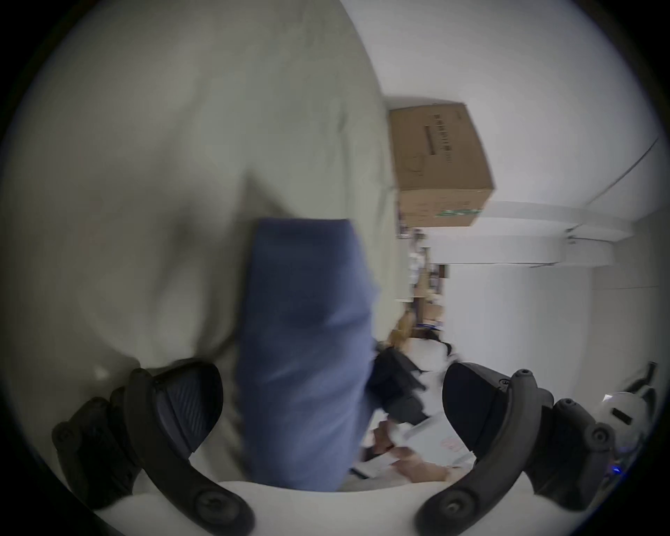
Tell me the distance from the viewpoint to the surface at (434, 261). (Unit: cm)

283.7 centimeters

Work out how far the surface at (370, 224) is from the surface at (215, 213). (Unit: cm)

25.7 centimeters

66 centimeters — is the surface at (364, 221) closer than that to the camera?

Yes

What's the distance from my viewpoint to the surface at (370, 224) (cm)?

30.2 centimeters

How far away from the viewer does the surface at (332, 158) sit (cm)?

16.8 centimeters

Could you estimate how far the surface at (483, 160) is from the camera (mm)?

681 millimeters

